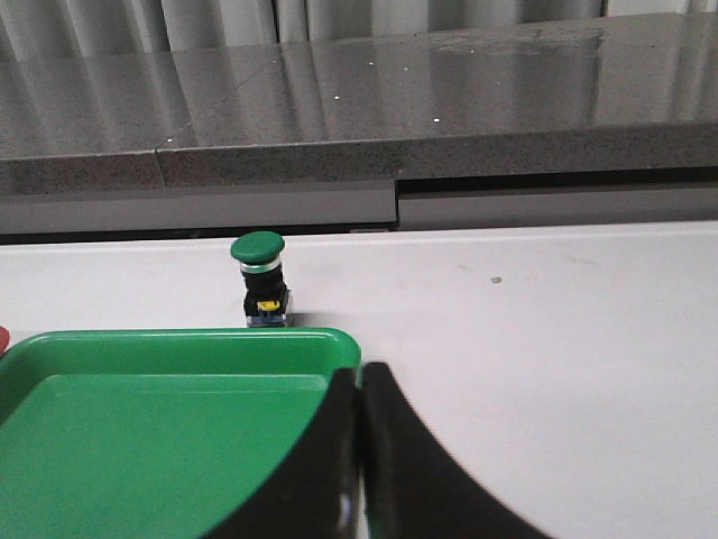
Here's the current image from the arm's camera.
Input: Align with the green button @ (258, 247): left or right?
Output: left
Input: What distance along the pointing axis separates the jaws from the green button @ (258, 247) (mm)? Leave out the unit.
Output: 266
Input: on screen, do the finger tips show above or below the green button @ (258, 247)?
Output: below
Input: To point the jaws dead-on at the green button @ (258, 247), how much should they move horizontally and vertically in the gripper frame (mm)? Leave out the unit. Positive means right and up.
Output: (-73, -59)
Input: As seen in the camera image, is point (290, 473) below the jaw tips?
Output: yes
